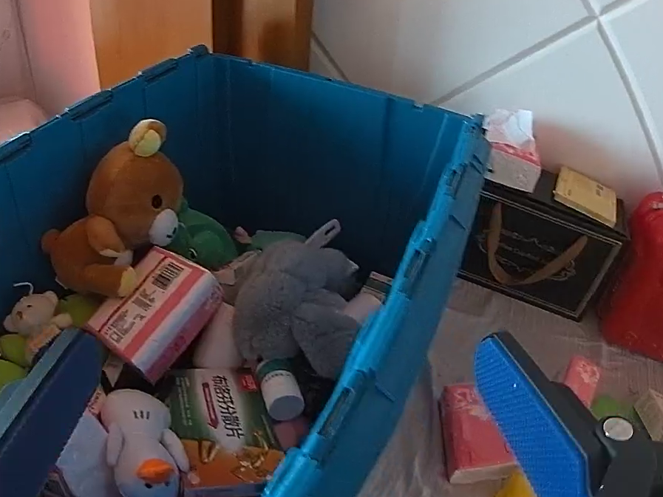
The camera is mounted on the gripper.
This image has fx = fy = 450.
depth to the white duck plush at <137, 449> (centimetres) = 28
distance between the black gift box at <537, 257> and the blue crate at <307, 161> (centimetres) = 37
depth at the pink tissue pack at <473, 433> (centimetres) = 43
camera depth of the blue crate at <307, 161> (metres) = 0.62
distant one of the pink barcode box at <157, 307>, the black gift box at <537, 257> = black gift box
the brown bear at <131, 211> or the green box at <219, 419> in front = green box
